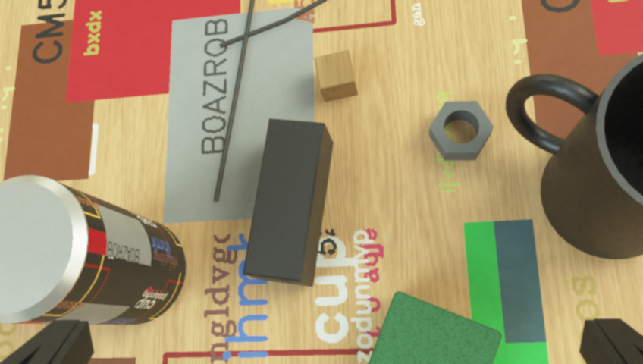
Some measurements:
Estimate how far from the lens the block seen at (290, 202) is.

~32.4 cm

What is the depth value of the spot at pixel (144, 58)?

~40.9 cm

depth of the can seen at (82, 258)

~25.1 cm

At what distance from the camera does the mug seen at (585, 163) appear?

~25.3 cm

As seen in the photo, which lies farther from the camera: the spot at pixel (121, 29) or the spot at pixel (302, 228)?

the spot at pixel (121, 29)

